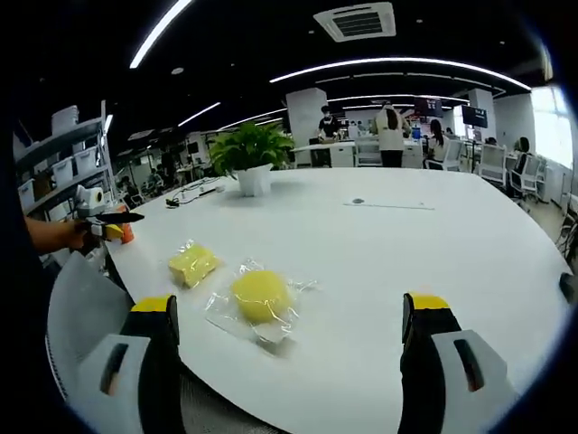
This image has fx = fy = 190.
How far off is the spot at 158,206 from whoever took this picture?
106.7cm from the camera.
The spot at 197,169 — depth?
About 510.6cm from the camera.
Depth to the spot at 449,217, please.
It's about 38.5cm away.
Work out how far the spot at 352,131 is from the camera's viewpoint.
497.4cm.
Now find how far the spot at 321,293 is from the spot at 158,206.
124.4cm or so.
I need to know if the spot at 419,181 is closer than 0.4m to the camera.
No
